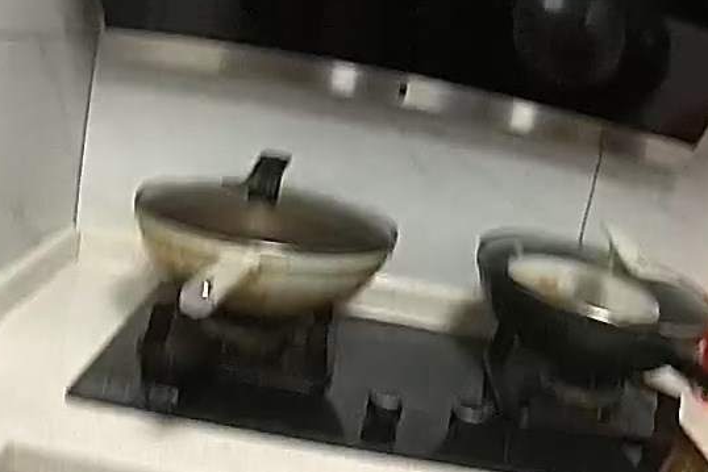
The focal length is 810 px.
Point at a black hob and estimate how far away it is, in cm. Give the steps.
Position in the image: (311, 384)
Edges: (108, 343), (684, 432)
Size in pixels = sqrt((684 - 108)**2 + (432 - 343)**2) = 583 px
Real size ~ 72.3 cm
Distance = focal length * real size / size in pixels = 810 * 72.3 / 583 = 100.5 cm
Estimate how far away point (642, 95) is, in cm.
106.2
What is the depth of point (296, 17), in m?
1.02
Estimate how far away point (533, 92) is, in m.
1.08
